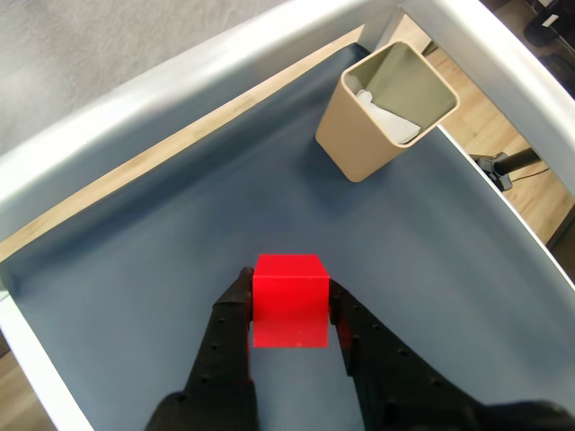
The distance between the lens and the spot at column 297, row 231 is 30 cm.
distance from the spot at column 172, row 202 to the spot at column 297, row 231 is roughly 9 cm
The camera is separated from the spot at column 172, row 202 by 28 cm.
